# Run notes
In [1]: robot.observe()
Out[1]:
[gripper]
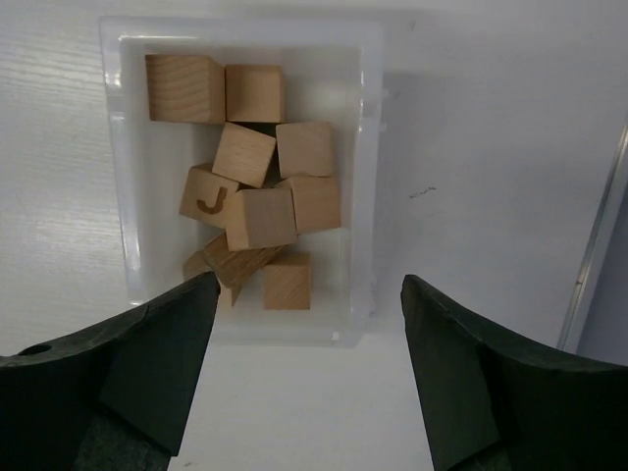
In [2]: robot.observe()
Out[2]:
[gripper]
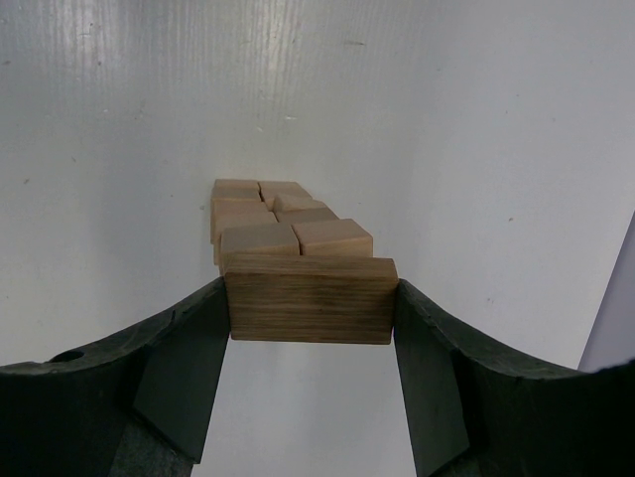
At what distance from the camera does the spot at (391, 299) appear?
~14.1 cm
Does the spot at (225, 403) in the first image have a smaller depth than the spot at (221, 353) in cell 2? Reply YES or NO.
NO
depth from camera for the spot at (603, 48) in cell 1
~23.6 cm
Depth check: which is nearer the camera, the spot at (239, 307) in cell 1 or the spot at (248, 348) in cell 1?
The spot at (239, 307) in cell 1
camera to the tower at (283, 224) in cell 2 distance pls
~18.2 cm
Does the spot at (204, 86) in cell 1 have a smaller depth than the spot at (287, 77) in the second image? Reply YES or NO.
YES
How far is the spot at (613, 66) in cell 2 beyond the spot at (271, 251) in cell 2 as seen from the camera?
~18.0 cm
